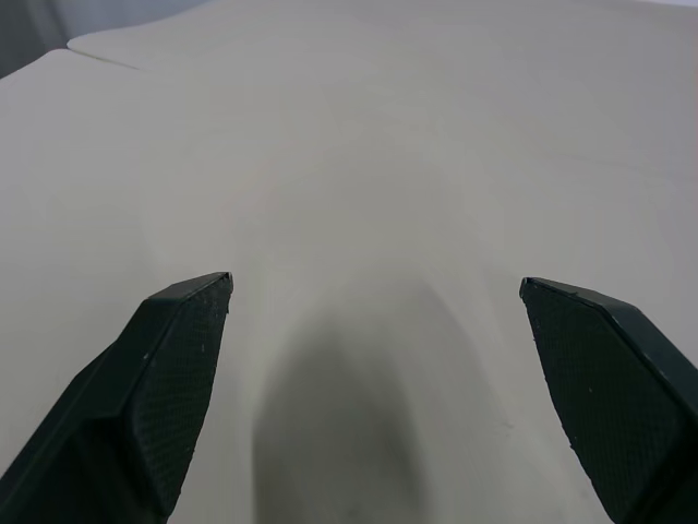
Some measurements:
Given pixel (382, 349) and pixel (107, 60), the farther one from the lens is pixel (107, 60).
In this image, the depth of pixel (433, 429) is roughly 0.110 m.
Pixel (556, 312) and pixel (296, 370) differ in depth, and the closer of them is pixel (556, 312).
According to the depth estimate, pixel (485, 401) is 0.114 m from the camera.
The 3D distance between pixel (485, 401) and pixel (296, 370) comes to 0.052 m.
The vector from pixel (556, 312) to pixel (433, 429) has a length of 0.045 m.
